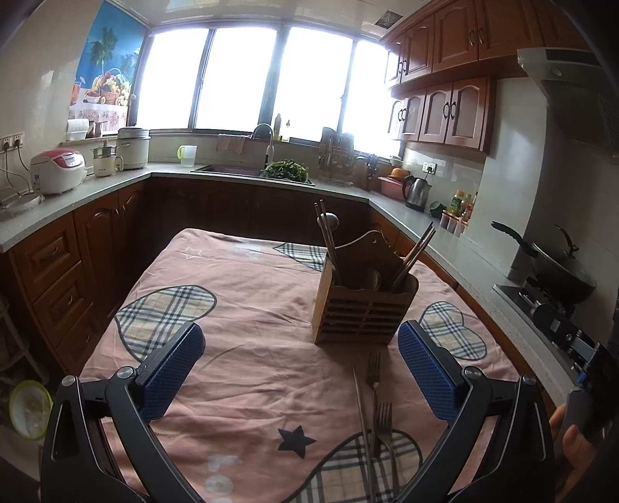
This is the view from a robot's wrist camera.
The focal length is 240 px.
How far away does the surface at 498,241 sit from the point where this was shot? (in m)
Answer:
~0.735 m
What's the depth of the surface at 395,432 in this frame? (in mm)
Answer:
~229 mm
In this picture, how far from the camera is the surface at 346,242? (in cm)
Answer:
~154.2 cm
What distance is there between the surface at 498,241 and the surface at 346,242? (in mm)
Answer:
~958 mm
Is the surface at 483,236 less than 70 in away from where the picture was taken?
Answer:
yes
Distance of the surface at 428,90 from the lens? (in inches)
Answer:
~44.0 in
